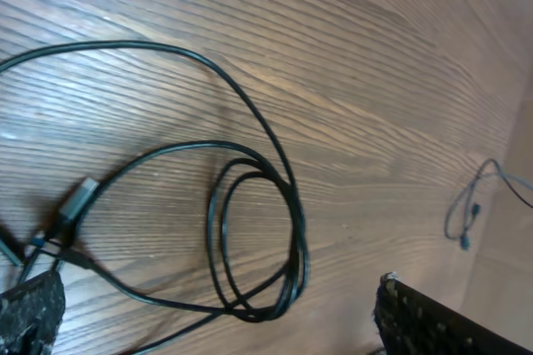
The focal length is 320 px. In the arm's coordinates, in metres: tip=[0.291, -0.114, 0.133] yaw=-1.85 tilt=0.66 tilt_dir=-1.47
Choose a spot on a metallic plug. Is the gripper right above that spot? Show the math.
Metallic plug: pixel (77, 201)
Going straight down, the gripper lands at: (93, 188)
Gap right in the image ≈ -0.011 m
Gap up in the image ≈ -0.005 m
Image right, in the arm's axes = (cos(yaw), sin(yaw)) = (cos(-1.85), sin(-1.85)) = (-0.276, -0.961)
Image up, in the arm's axes = (-sin(yaw), cos(yaw)) = (0.961, -0.276)
Move = gap right × image right + gap up × image up = -0.011 × (-0.276, -0.961) + (-0.005) × (0.961, -0.276) = (-0.002, 0.012) m
Goal = tip + move = (0.291, -0.114) + (-0.002, 0.012) = (0.289, -0.102) m
Length of the move = √((-0.002)² + 0.012²) = 0.012 m
Lined up (within 0.02 m)? 0.012 < 0.02, so yes
